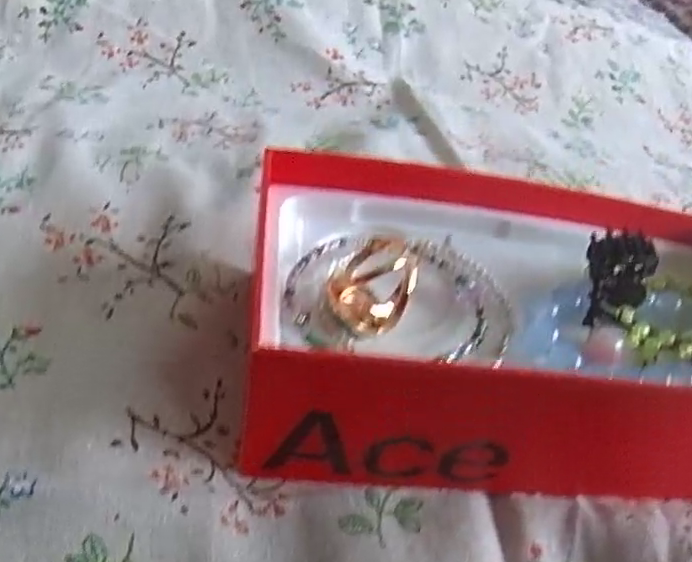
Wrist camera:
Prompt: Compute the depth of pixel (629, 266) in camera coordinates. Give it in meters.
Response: 0.229 meters.

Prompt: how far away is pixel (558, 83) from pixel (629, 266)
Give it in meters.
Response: 0.296 meters.

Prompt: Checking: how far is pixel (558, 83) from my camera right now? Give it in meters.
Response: 0.487 meters.

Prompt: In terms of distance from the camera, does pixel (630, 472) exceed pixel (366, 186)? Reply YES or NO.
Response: NO.

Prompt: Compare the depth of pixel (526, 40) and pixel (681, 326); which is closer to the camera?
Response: Pixel (681, 326).

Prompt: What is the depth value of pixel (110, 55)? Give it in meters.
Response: 0.419 meters.

